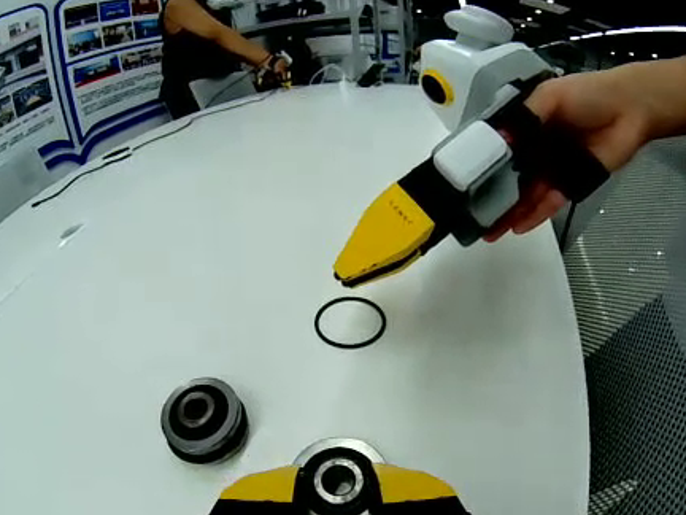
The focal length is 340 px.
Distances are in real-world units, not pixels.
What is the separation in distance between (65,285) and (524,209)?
0.41m

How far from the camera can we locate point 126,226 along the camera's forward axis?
14.10 inches

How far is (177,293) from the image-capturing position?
0.786 feet

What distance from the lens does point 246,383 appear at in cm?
17.0

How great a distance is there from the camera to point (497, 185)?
150 mm

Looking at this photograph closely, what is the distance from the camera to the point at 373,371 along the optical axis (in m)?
0.17

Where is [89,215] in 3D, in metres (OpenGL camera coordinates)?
(-0.393, 0.084, -0.419)

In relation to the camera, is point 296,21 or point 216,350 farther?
point 296,21

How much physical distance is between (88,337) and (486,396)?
28.1 cm

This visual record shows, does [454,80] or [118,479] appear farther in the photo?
[454,80]

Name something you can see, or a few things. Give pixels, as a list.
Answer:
- person [204,35]

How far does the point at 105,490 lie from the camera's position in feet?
0.36

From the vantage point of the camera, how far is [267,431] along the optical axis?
14.6 centimetres

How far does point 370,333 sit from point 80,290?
28.0 cm

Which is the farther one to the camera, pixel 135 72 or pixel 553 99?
pixel 135 72

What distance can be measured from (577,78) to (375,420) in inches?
8.55

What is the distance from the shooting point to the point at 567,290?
225 millimetres

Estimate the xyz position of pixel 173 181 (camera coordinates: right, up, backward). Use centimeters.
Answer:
(-25.7, 12.5, -46.6)
